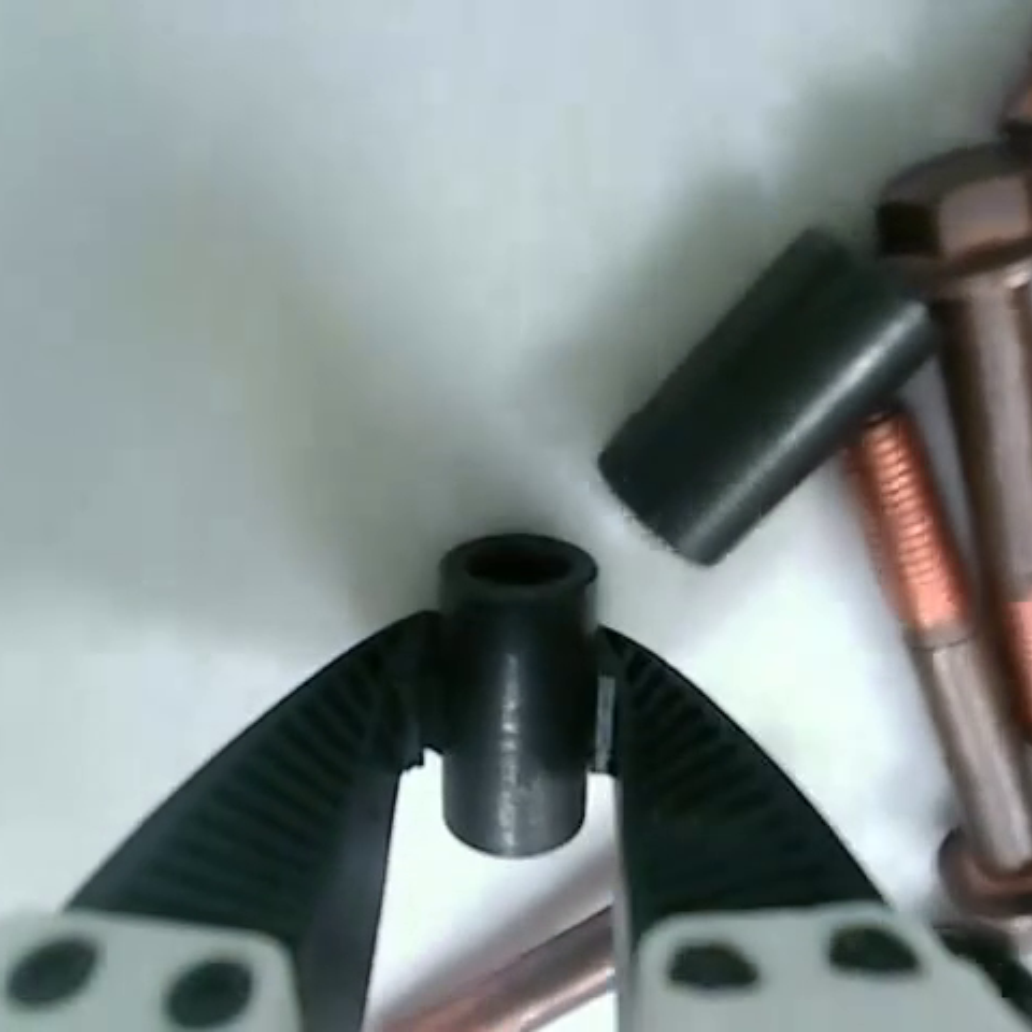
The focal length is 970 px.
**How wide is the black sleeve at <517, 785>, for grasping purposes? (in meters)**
0.020

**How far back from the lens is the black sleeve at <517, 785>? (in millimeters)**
115

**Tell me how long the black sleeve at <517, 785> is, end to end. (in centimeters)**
3.9

